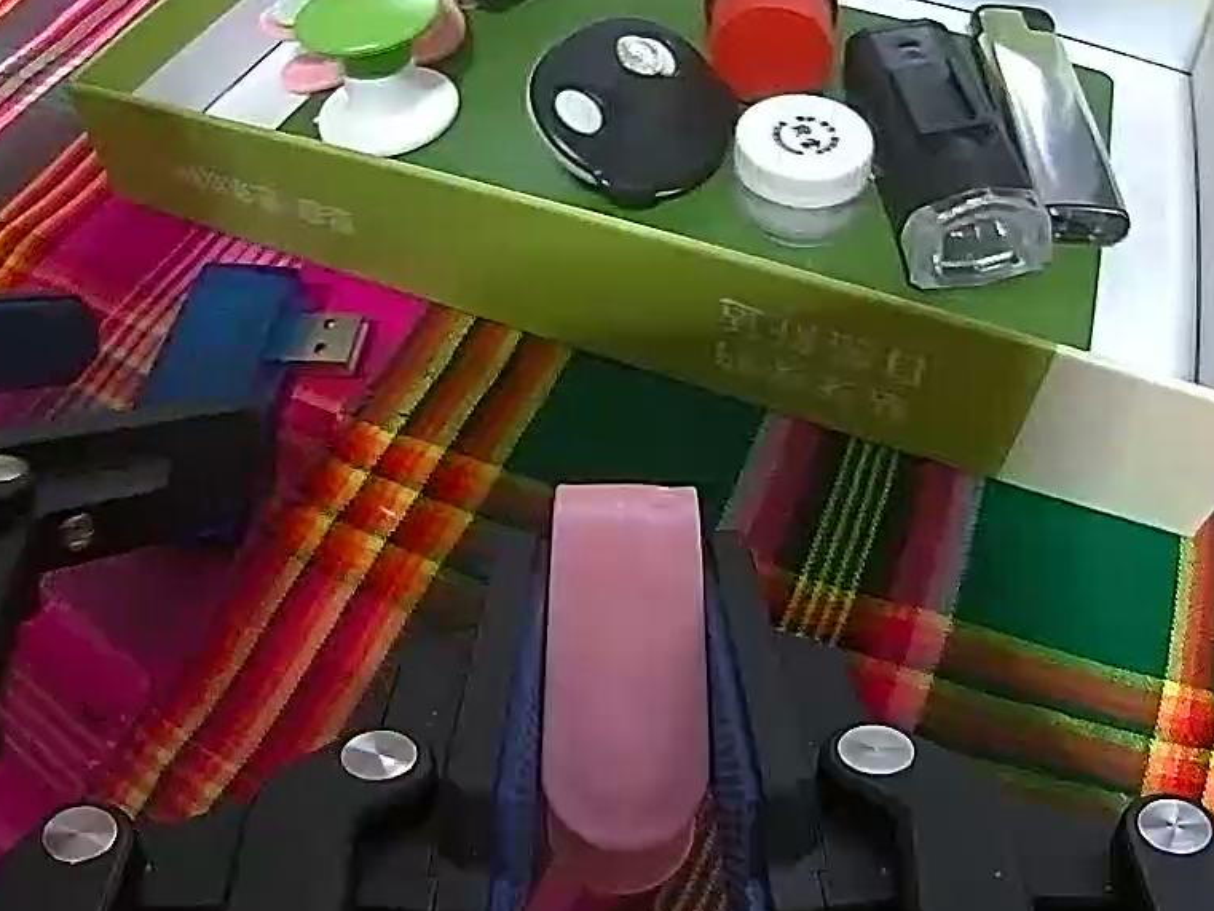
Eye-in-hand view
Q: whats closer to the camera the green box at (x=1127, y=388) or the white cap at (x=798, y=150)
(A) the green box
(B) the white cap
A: A
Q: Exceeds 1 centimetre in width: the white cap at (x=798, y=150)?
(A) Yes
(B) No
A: A
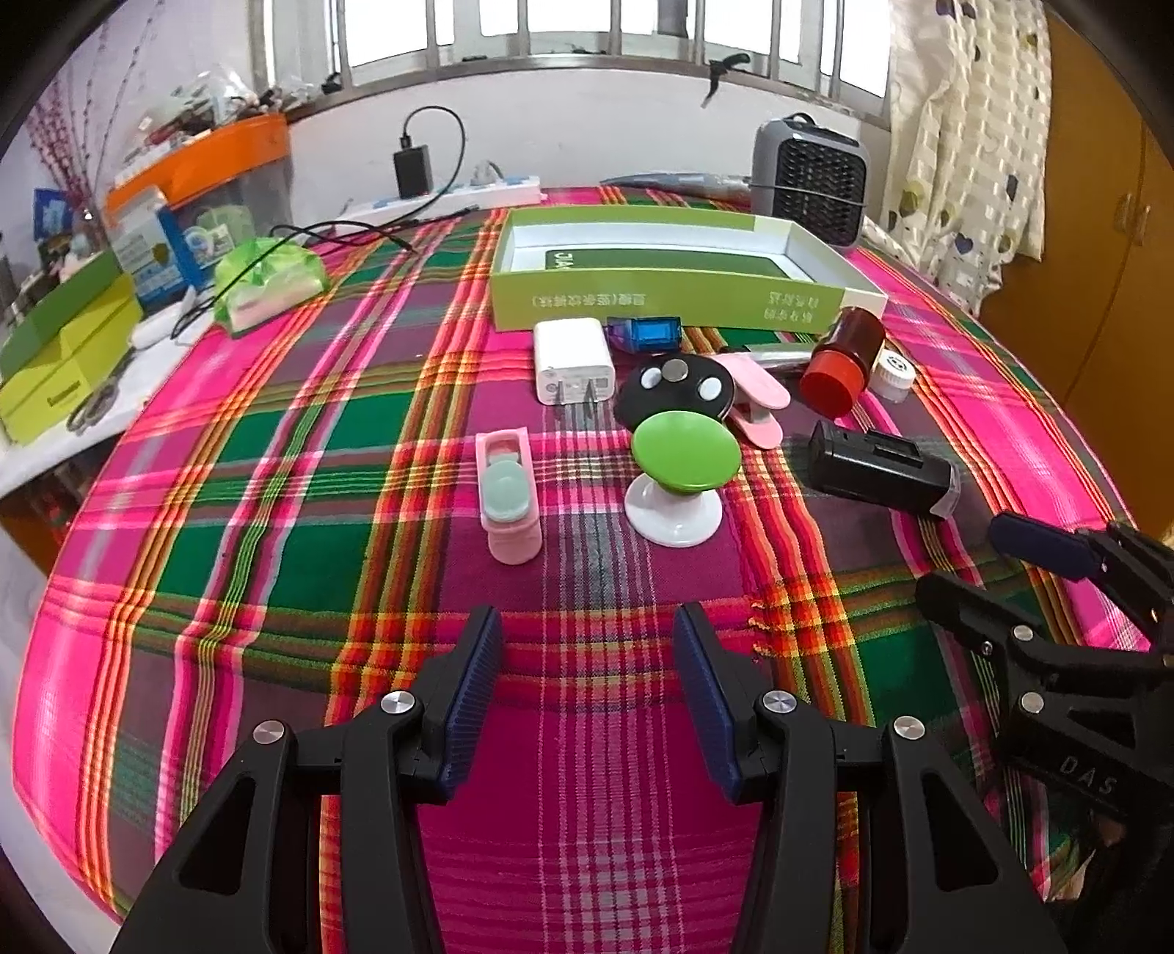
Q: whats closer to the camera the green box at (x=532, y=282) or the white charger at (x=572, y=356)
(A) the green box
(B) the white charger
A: B
